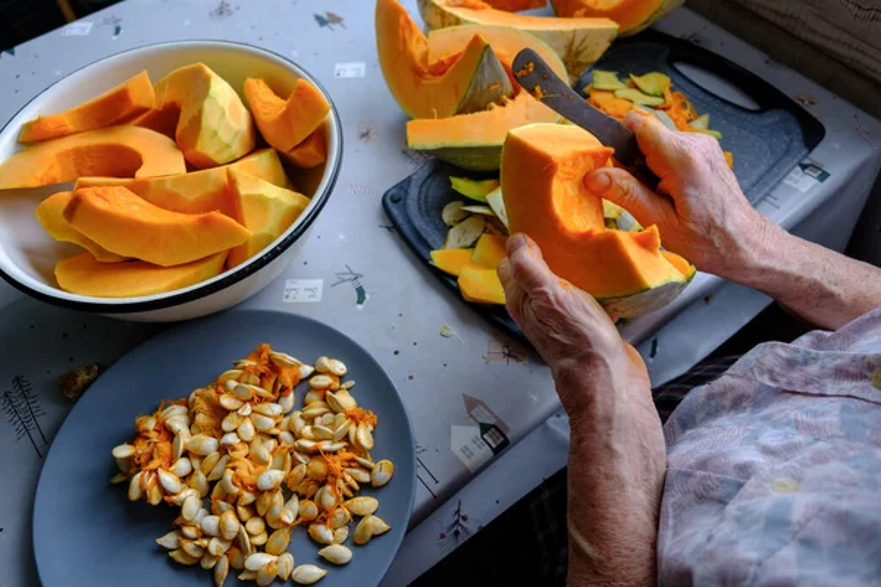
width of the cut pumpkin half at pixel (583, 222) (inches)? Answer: 3.5 inches
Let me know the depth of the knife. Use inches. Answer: 28.6 inches
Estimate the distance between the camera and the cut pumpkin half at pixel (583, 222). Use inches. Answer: 28.6 inches
